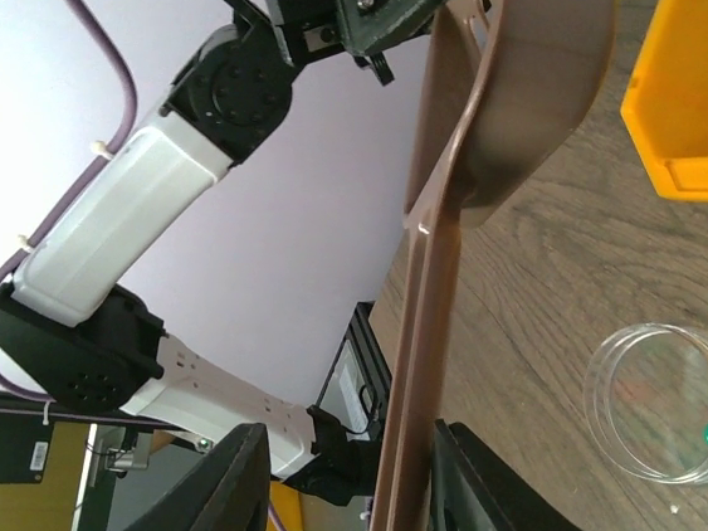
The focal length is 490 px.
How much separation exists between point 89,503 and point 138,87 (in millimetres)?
833

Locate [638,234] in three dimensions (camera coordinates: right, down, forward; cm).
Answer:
(20.4, -2.2, 35.5)

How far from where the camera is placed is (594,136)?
41.1 cm

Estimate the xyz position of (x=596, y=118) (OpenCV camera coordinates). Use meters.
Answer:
(0.203, -0.122, 0.413)

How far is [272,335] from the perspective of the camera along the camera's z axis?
33.05 inches

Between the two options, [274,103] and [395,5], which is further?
[274,103]

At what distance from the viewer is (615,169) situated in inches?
15.17

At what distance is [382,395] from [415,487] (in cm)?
60.2

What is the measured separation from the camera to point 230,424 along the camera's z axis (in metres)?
0.461

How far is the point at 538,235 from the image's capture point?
451mm

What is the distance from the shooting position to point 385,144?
710mm

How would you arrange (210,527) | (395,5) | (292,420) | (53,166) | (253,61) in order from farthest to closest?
(53,166) > (292,420) > (253,61) > (395,5) > (210,527)

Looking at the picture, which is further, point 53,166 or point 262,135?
point 53,166

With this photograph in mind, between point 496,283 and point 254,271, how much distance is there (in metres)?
0.403

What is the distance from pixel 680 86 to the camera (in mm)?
287

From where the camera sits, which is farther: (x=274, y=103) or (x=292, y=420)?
(x=292, y=420)

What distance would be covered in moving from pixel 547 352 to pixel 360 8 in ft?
1.056

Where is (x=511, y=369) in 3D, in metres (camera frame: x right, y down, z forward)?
(0.144, 0.095, 0.451)

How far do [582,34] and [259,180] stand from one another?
63.9 cm

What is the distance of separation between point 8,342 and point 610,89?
1.648ft

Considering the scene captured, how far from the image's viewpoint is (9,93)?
0.564 meters

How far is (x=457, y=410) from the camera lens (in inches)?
20.38

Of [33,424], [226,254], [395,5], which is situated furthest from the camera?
[33,424]
